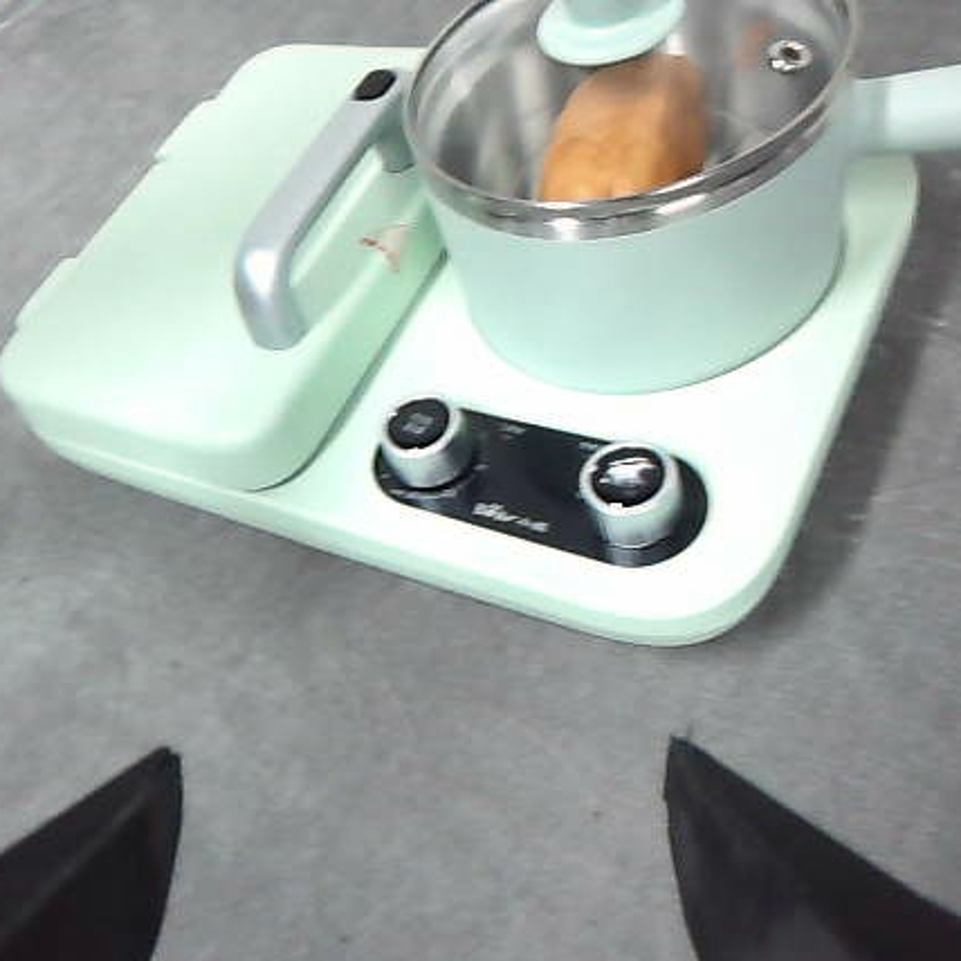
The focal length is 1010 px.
What two moves in the plane normal to the approach direction would put the TCP in line with the orange-brown potato at (625, 126)? [mm] No need to be exact. Positive means right and down.

[71, -77]

Estimate how much forward motion is left before the fingertips draw level with the orange-brown potato at (625, 126). [mm] No need to be exact.

274

